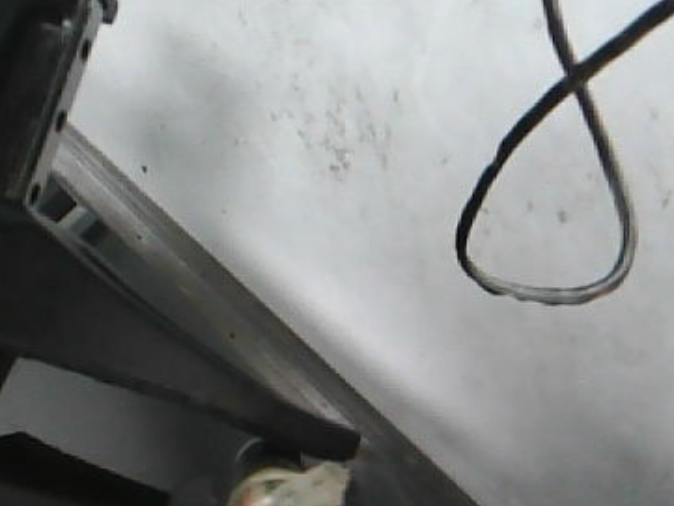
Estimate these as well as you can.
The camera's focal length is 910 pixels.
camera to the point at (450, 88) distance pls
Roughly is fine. Roughly 20 centimetres.
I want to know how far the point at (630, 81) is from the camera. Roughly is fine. Roughly 17 centimetres from the viewpoint.
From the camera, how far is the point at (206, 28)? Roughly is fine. Its depth is about 24 centimetres.
